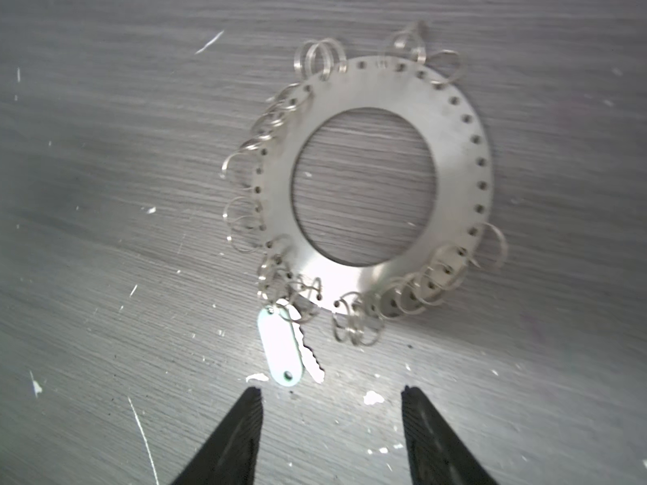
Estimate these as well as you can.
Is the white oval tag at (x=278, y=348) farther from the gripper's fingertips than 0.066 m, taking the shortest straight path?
yes
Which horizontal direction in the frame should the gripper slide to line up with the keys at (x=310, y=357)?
left
